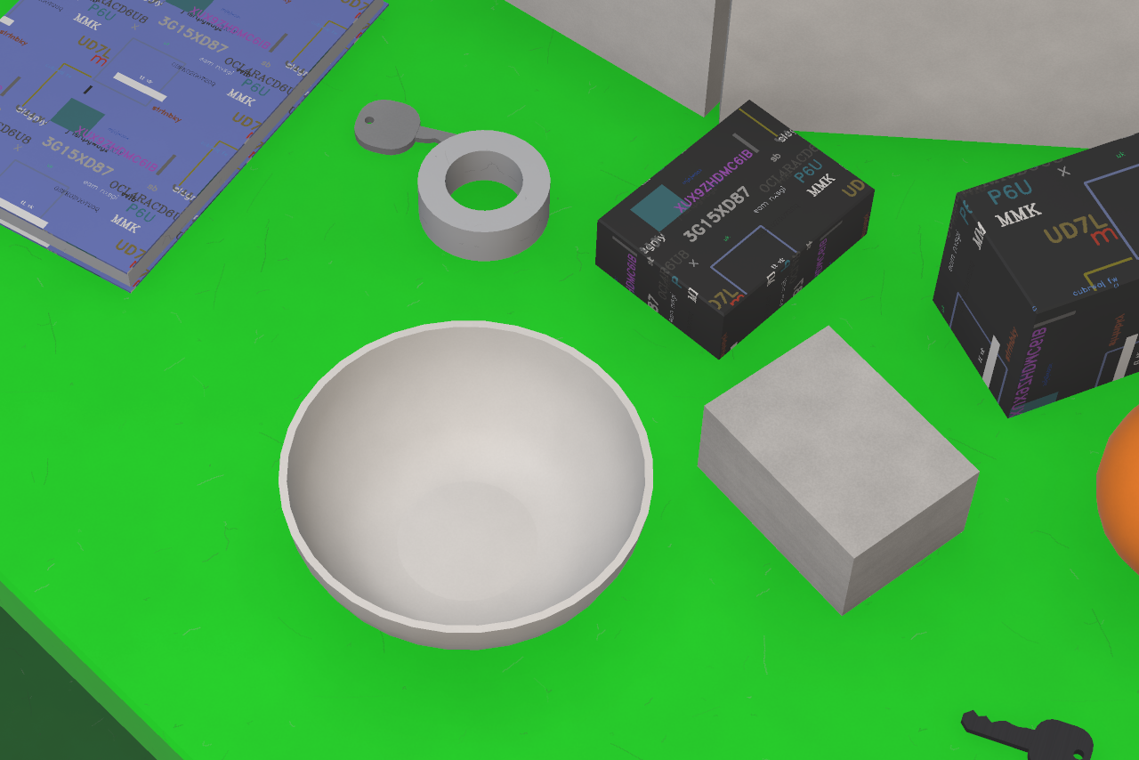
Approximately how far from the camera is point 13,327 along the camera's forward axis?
3.462 ft

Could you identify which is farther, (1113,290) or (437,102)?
(437,102)

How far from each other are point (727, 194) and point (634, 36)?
0.323 ft

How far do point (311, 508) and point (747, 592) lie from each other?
6.54 inches

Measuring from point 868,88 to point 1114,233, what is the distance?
140mm

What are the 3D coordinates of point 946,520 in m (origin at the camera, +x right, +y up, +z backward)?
(0.141, -0.053, -0.989)

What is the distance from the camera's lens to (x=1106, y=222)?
1010 mm

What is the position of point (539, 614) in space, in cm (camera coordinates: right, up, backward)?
(-1.0, -8.2, -92.4)

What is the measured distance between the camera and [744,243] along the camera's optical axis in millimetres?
1050

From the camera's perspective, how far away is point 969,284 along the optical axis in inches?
40.68

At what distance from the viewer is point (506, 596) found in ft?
3.225

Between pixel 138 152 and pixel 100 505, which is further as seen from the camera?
pixel 138 152

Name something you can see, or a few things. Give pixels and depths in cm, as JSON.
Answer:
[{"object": "box", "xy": [733, 228], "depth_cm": 105.5}, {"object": "bowl", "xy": [465, 483], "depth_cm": 101.2}]

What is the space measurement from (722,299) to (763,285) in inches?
0.76

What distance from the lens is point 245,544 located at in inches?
39.32

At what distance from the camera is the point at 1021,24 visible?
3.481ft

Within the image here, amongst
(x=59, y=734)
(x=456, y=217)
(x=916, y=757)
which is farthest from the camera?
(x=59, y=734)

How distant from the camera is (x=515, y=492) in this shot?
1010mm
